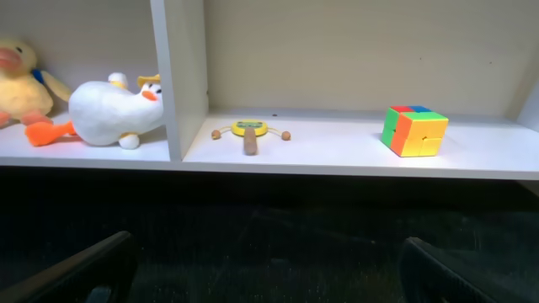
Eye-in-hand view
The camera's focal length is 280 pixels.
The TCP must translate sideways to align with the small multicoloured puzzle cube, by 16.6 centimeters to the right.
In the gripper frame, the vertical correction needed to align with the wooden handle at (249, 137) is 7.5 centimeters down.
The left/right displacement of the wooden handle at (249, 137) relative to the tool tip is 2.8 centimeters to the left.
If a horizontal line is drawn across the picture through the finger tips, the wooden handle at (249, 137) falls above it.
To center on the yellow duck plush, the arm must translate left.
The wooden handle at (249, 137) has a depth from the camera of 35.4 centimeters.
